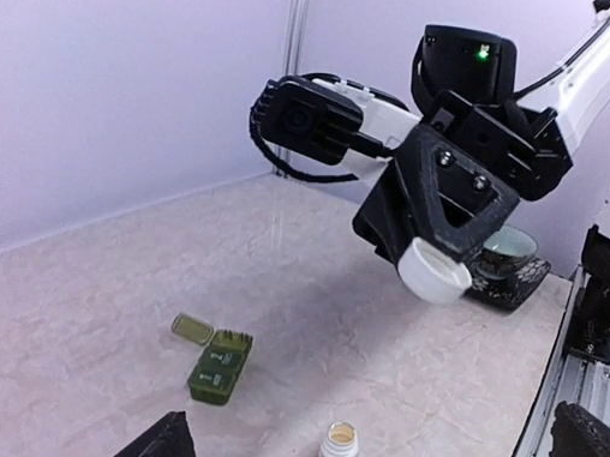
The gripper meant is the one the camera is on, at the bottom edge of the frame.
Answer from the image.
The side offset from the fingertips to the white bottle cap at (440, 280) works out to 0.024 meters right.
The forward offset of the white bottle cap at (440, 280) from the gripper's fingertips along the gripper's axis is 0.061 meters.
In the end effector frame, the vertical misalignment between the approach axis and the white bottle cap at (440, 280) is 0.006 meters up.
